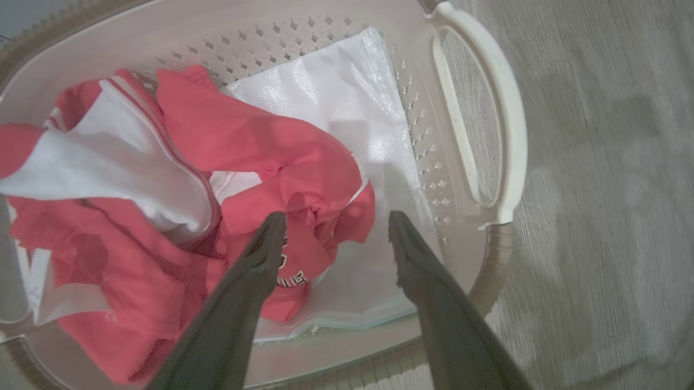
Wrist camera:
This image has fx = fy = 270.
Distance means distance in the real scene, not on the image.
pixel x=454, y=16–pixel x=139, y=24 distance: 18.6 cm
Euclidean distance pixel x=129, y=183 to pixel x=513, y=319: 36.5 cm
distance between pixel x=582, y=124 and pixel x=225, y=74: 37.3 cm
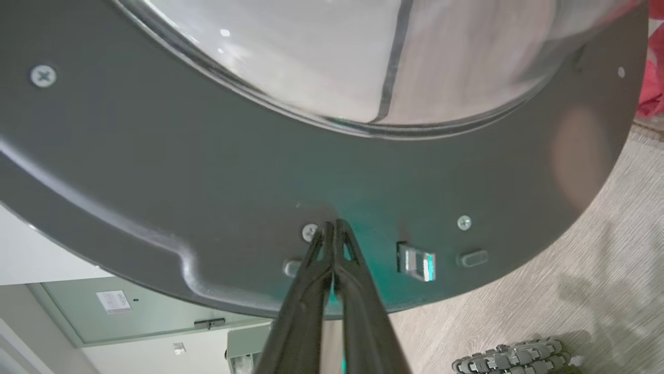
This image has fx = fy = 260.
pixel x=559, y=302–pixel x=424, y=325 distance: 44.6 cm
Euclidean distance pixel x=608, y=251 to pixel x=588, y=240: 3.2 cm
distance between pixel x=573, y=332 and pixel x=506, y=309: 13.6 cm
